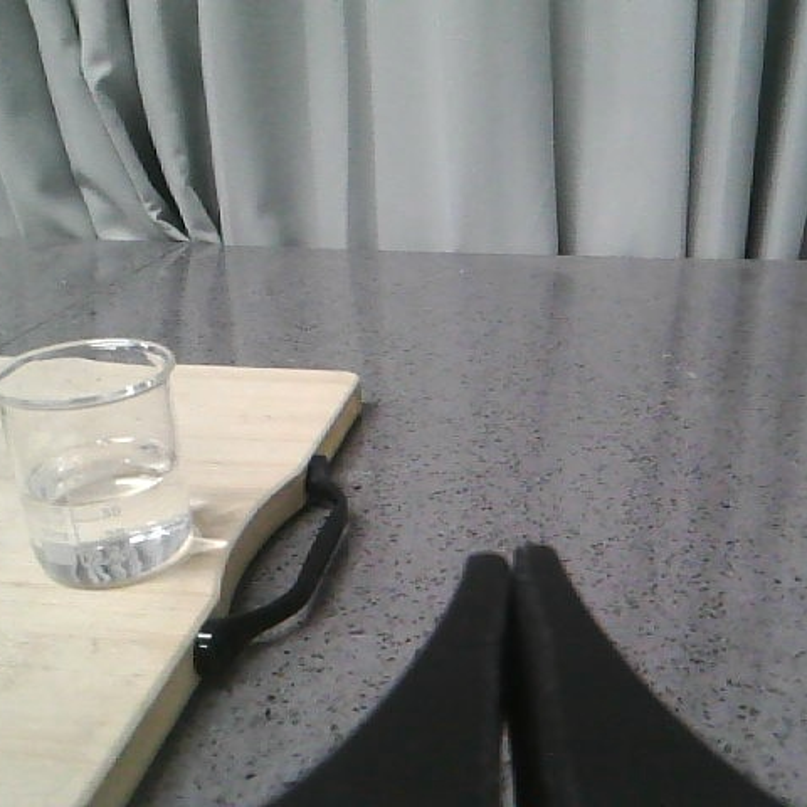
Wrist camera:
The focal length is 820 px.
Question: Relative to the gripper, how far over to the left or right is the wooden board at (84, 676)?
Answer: 109 mm to the left.

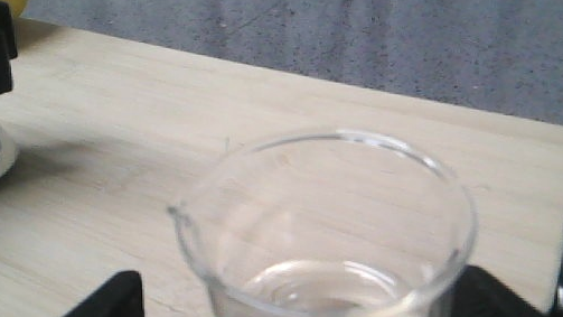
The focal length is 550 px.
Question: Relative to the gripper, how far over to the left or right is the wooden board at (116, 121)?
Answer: 81 mm to the left.

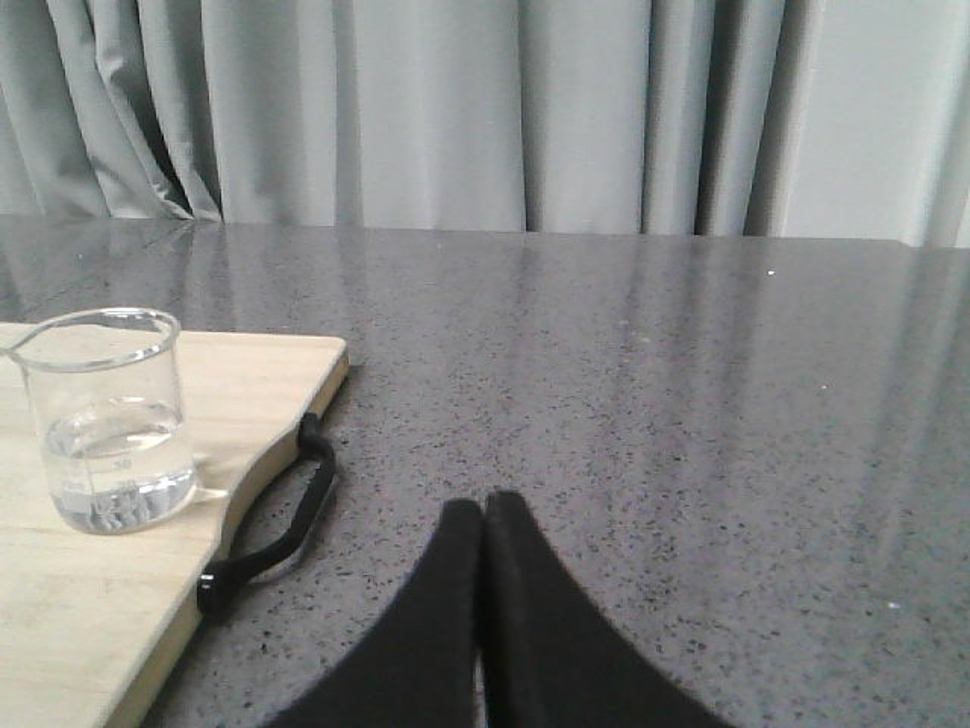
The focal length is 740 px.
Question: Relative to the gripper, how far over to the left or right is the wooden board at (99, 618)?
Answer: 108 mm to the left.

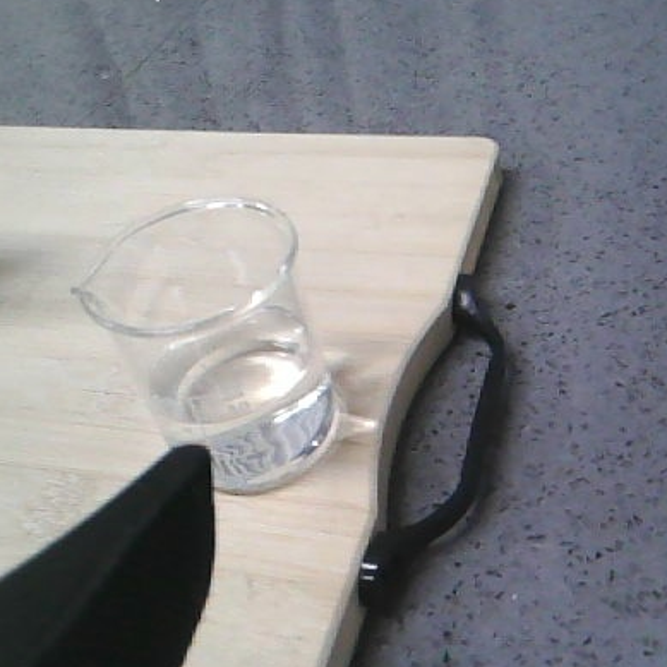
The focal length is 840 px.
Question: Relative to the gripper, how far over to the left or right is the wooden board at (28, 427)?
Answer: 123 mm to the left.

